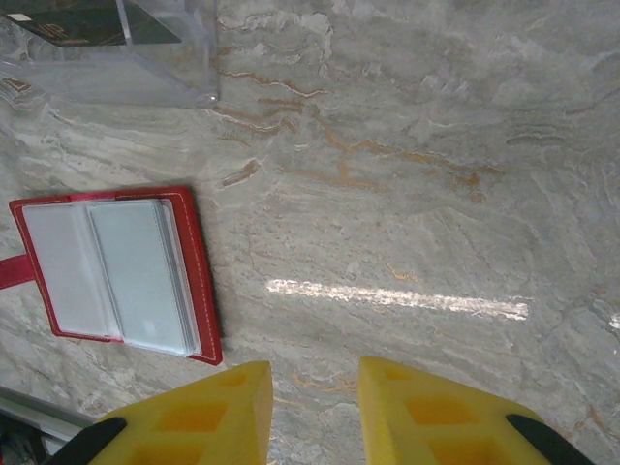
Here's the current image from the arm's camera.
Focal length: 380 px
can u tell if the silver-grey card is left or right of gripper
Answer in a sentence.
=> From the hand's current position, the silver-grey card is to the left.
Given the gripper's current pointing direction, how far ahead of the fingertips is the silver-grey card? I need it in cm. No need to be exact. Answer in a sentence.
=> The approach-axis offset between the TCP and the silver-grey card is 12 cm.
